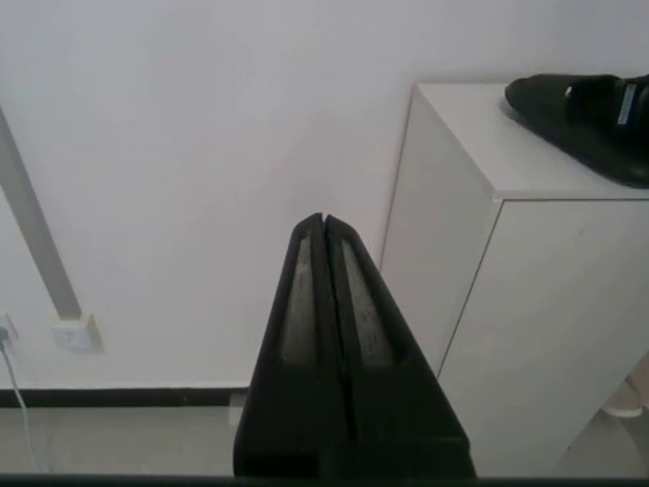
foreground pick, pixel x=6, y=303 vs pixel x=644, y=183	pixel x=644, y=183
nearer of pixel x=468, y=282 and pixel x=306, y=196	pixel x=468, y=282
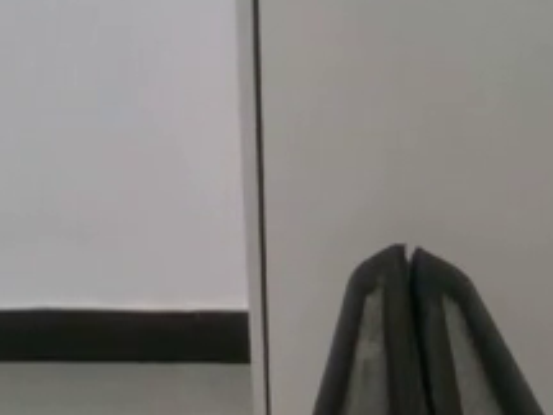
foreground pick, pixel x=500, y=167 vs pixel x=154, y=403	pixel x=500, y=167
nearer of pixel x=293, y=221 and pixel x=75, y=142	pixel x=293, y=221
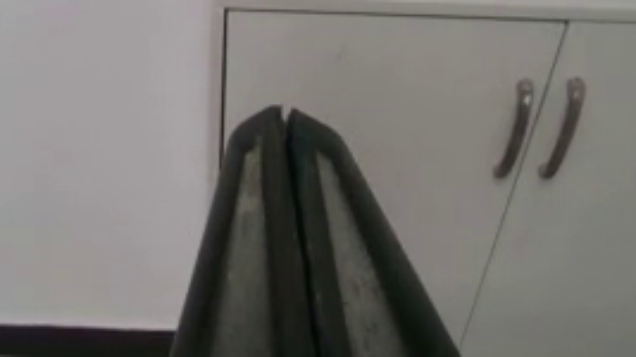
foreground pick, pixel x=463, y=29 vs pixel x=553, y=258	pixel x=463, y=29
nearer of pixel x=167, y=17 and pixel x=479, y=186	pixel x=479, y=186
